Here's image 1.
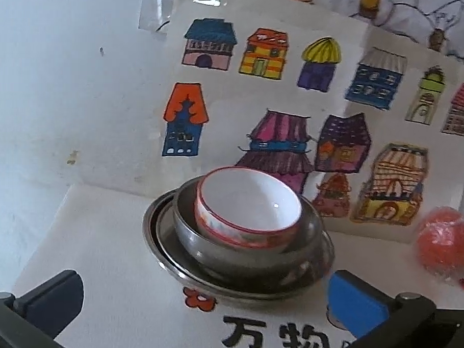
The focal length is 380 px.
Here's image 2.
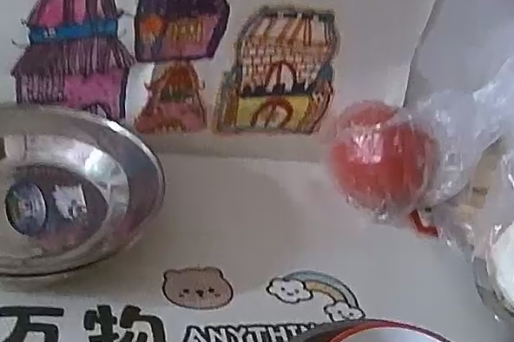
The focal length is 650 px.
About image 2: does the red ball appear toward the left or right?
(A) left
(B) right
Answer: B
